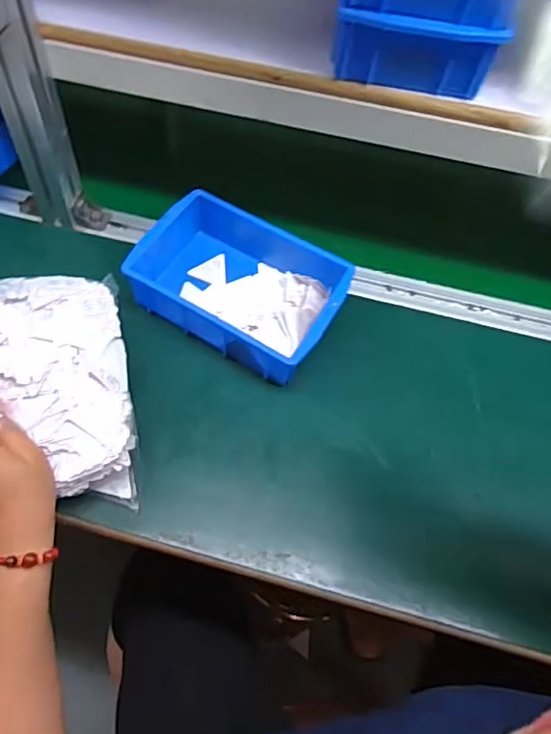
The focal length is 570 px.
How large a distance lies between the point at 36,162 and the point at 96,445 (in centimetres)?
30.3

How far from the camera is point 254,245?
626mm

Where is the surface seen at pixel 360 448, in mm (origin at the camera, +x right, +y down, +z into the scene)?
(78, 72, 561)

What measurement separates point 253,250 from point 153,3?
321mm

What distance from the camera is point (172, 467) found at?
526 mm

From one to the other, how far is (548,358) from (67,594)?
637 mm

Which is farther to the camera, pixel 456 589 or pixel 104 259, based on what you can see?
pixel 104 259

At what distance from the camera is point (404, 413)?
58.1 centimetres

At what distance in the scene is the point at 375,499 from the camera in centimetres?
54.2

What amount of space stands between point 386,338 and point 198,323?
201 mm

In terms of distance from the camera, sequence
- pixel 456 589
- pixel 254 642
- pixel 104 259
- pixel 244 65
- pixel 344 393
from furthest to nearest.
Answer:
1. pixel 254 642
2. pixel 104 259
3. pixel 344 393
4. pixel 456 589
5. pixel 244 65

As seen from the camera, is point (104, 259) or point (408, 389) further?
point (104, 259)

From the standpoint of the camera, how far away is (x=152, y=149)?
861 mm

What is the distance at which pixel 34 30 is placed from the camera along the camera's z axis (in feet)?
1.495

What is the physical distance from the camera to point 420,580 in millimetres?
521

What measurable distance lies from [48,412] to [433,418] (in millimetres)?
355

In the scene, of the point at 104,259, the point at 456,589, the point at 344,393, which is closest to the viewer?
the point at 456,589

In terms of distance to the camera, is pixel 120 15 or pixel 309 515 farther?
pixel 120 15

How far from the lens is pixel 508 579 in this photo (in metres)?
0.531

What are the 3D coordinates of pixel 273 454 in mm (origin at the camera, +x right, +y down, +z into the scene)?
(-3, 77, 544)

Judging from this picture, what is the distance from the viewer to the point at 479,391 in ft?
1.944

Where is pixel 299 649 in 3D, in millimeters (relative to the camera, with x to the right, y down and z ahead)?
(39, 501, 1133)

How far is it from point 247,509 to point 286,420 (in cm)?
9.1
